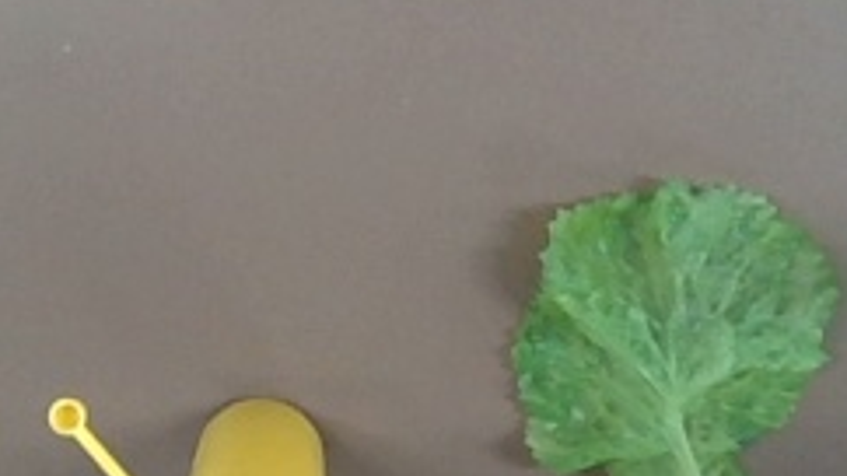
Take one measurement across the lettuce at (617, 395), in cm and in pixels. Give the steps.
Physical size: about 10.0 cm
Edges: (520, 380), (783, 423)
Size in the image = sqrt((783 - 520)^2 + (423 - 380)^2) = 266 px
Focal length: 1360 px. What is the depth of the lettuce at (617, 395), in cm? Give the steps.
Distance = focal length * physical size / size in the image = 1360 * 10.0 / 266 = 51.1 cm
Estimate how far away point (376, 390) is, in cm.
51.0
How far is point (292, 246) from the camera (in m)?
0.500
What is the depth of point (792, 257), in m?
0.488
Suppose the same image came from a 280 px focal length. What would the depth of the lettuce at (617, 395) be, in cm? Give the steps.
Distance = focal length * physical size / size in the image = 280 * 10.0 / 266 = 10.5 cm
